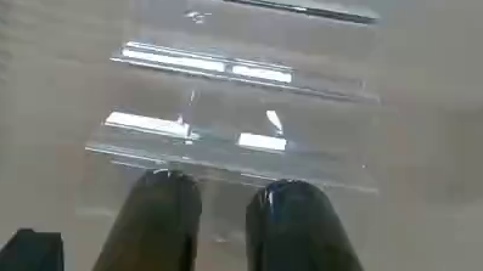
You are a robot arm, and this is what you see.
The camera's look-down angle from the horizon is 74 deg.
